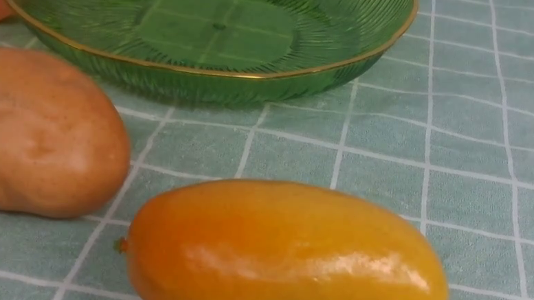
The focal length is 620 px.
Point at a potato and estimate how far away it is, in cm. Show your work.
Pixel: (9, 130)
Opposite edges: (0, 210), (22, 50)
Span in the image = √((22 - 0)² + (210 - 50)²) = 162 px
Physical span ≈ 6.6 cm
Depth = focal length · physical span / span in the image = 620 · 6.6 / 162 = 25.3 cm
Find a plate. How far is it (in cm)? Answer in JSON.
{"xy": [198, 34], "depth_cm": 40.5}
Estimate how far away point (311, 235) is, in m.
0.214
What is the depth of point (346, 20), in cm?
44.0
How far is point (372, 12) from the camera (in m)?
0.426
